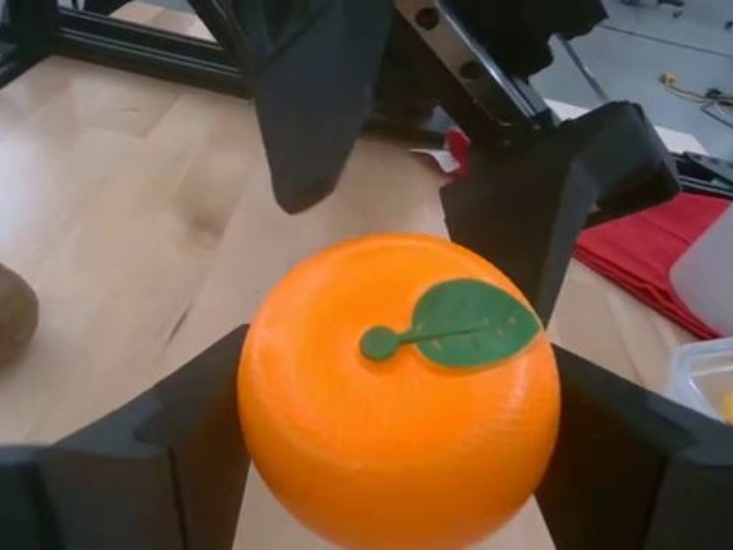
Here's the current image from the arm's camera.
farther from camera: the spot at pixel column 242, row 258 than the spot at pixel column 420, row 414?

Yes.

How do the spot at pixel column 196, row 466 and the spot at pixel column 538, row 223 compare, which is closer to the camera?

spot at pixel column 196, row 466

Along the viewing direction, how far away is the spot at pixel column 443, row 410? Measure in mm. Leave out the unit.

68

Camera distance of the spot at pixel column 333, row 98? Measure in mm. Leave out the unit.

98

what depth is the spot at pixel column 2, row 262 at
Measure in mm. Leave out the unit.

274

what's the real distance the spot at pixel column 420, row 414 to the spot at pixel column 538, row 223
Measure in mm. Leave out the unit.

84

